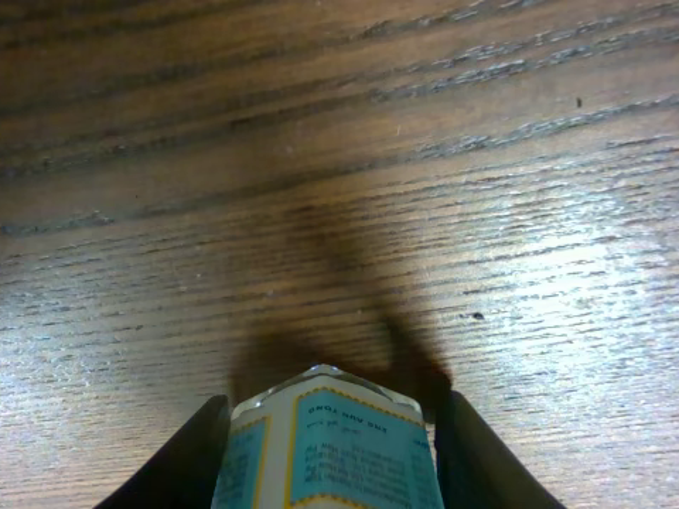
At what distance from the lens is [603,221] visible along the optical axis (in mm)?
81

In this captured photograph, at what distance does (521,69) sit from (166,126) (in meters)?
0.054

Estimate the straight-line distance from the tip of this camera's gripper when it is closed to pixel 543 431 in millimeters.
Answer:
52

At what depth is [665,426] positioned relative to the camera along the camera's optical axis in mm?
105

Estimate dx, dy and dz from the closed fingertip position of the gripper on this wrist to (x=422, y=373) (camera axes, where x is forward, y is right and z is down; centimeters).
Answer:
(0.1, 2.2, -1.0)

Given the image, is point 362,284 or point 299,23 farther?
point 362,284

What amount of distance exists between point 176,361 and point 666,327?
97mm

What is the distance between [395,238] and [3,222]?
0.069 m

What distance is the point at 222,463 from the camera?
0.279 feet

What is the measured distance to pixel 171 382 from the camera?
0.095 metres

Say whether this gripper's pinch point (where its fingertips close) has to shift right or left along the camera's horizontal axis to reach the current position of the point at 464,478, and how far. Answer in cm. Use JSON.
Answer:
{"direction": "right", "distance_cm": 2.5}

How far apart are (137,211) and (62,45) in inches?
1.06

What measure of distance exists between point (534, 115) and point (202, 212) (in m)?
0.055

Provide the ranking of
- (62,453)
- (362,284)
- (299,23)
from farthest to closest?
(62,453), (362,284), (299,23)

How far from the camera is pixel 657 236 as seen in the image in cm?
8.2

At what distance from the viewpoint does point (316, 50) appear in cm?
6.6

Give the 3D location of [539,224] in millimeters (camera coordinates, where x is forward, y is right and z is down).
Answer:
(80, 34, -5)

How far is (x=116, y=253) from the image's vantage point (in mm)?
80

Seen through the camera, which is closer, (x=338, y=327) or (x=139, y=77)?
(x=139, y=77)

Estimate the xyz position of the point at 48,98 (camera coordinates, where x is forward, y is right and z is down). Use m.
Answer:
(0.067, -0.045, -0.024)

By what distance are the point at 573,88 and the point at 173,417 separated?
99mm

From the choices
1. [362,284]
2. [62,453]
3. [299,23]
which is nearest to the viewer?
[299,23]

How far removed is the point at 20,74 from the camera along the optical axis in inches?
2.59

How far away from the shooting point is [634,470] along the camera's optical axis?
0.112m

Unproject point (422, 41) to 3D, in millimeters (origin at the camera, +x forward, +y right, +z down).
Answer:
(66, 12, -31)

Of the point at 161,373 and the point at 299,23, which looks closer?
the point at 299,23

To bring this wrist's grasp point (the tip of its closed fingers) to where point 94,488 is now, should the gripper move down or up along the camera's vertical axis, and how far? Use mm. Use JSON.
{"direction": "down", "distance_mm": 24}
